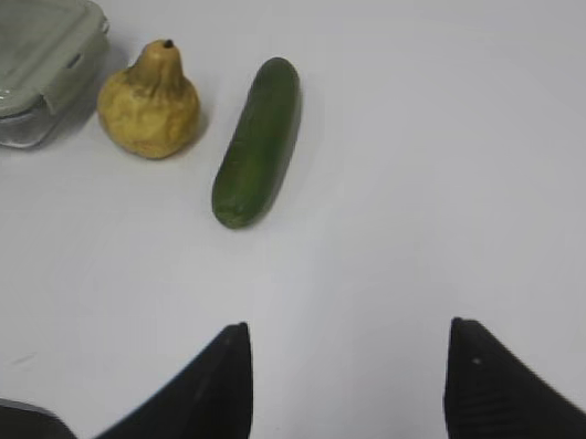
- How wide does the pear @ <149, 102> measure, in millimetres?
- ~71 millimetres
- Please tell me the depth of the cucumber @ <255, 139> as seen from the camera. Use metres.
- ~0.400 metres
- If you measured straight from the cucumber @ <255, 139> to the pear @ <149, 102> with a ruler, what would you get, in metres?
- ~0.077 metres
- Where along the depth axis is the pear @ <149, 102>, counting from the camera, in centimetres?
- ~38.6 centimetres
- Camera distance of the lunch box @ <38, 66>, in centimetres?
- ~38.9 centimetres
